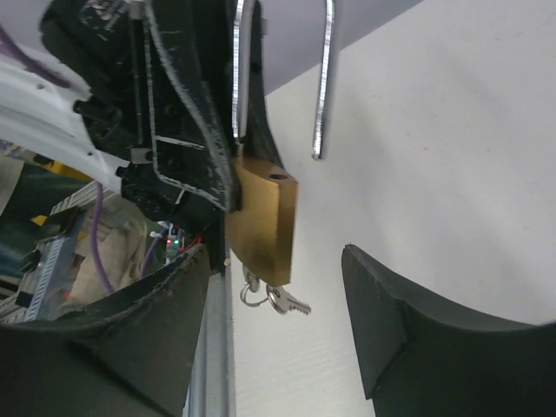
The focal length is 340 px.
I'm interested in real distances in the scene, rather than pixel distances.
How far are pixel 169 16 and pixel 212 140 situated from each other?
72 millimetres

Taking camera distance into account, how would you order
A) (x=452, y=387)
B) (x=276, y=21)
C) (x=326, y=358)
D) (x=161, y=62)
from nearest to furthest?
(x=452, y=387), (x=161, y=62), (x=326, y=358), (x=276, y=21)

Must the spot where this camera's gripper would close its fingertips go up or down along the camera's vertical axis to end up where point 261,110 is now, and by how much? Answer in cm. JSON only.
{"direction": "up", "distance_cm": 6.9}

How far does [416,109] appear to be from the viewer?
416 millimetres

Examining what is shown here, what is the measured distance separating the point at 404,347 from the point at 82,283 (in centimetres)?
71.5

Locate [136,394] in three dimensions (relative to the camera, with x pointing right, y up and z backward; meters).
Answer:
(-0.032, -0.041, -0.075)

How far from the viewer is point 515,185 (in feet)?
1.000

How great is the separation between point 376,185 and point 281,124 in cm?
22.8

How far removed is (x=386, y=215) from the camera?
0.359 m

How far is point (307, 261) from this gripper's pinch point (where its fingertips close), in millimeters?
235

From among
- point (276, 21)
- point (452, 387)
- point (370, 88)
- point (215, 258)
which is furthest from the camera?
point (276, 21)

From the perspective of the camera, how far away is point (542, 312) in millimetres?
247

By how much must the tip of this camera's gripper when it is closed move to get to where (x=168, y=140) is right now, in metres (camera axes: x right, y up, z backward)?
(-0.059, 0.056, -0.035)

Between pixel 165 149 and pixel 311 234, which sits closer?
pixel 165 149

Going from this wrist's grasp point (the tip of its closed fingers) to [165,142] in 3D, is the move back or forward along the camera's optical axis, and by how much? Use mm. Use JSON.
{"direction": "forward", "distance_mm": 45}

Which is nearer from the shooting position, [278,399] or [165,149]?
[165,149]

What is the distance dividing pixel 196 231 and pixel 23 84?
0.263 metres

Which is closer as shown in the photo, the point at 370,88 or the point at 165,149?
the point at 165,149

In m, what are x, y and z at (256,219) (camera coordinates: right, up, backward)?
(-0.009, -0.003, -0.139)

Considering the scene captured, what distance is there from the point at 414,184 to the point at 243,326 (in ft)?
0.799

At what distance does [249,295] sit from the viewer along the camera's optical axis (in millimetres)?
397

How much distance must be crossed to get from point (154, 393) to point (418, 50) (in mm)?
525

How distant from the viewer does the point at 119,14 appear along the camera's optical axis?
9.14 inches

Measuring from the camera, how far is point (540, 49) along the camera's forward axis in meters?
0.369

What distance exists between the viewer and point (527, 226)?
28.2 centimetres

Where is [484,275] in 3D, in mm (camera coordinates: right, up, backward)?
(171, -54, -279)

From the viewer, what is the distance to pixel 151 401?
83 millimetres
